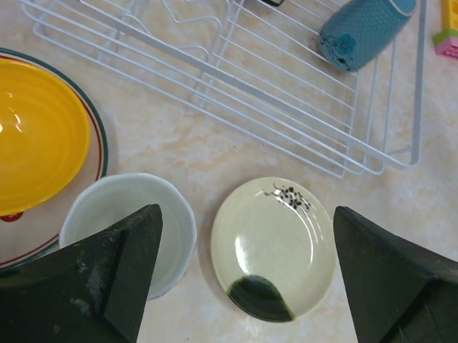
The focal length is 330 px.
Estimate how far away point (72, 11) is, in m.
0.35
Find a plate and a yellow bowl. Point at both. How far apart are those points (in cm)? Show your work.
Plate: at (272, 234), depth ≈ 36.1 cm
Yellow bowl: at (5, 135), depth ≈ 25.9 cm
Gap across the image ≈ 24.3 cm
Depth gap = 36.1 - 25.9 = 10.2 cm
Total distance = √(gap across the image² + depth gap²) = √(24.3² + 10.2²) = 26.4 cm
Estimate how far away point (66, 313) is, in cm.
7.2
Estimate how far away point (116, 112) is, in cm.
33.7
